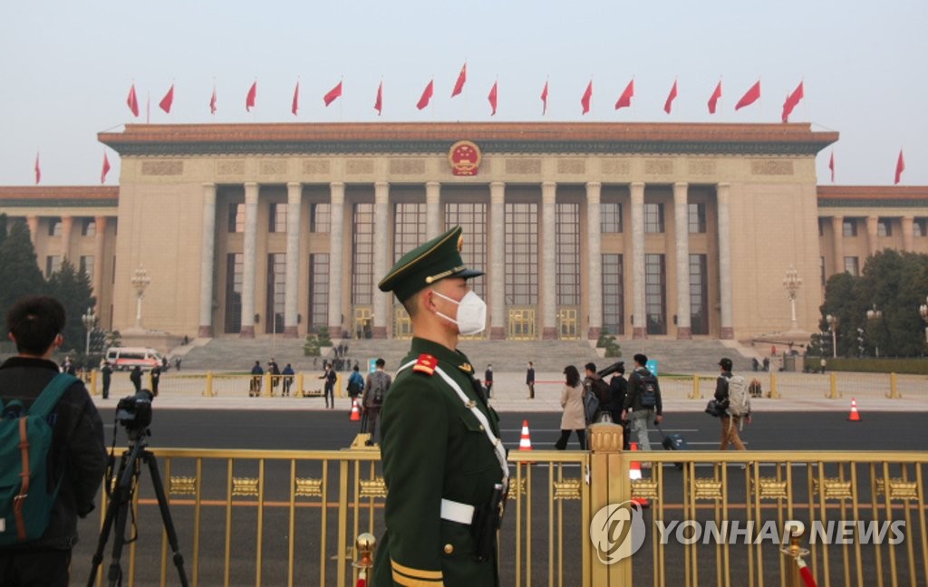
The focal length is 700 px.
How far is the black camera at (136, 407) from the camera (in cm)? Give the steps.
Endpoints: (139, 390), (139, 430)
Real size ≈ 20.8 cm
Size in the image = 430 - 390 = 40 px
Distance from the camera = focal length * real size / size in the image = 700 * 20.8 / 40 = 364.0 cm
